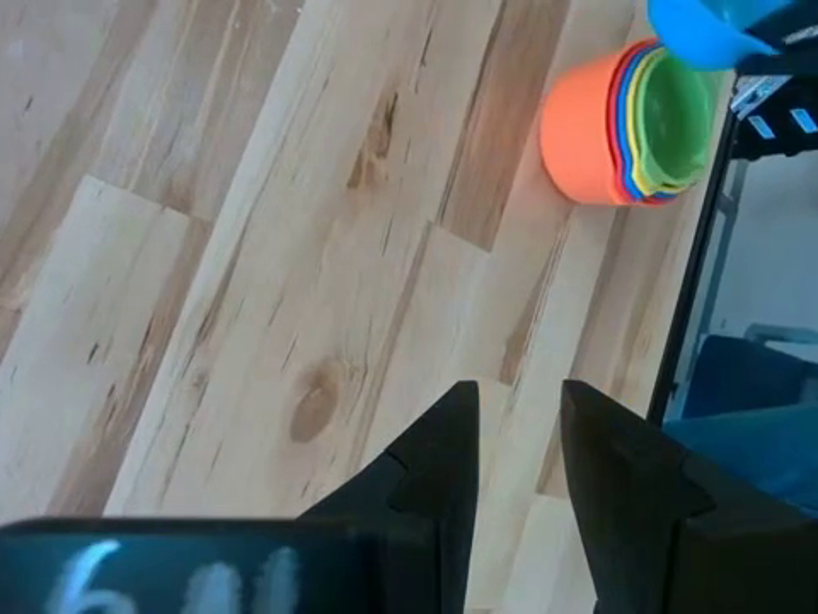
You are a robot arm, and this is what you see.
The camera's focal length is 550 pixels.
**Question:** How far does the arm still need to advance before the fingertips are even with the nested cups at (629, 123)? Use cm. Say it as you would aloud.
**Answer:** Eighteen centimetres.

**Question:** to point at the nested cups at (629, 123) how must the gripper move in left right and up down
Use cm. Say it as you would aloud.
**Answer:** Six centimetres right and five centimetres up.

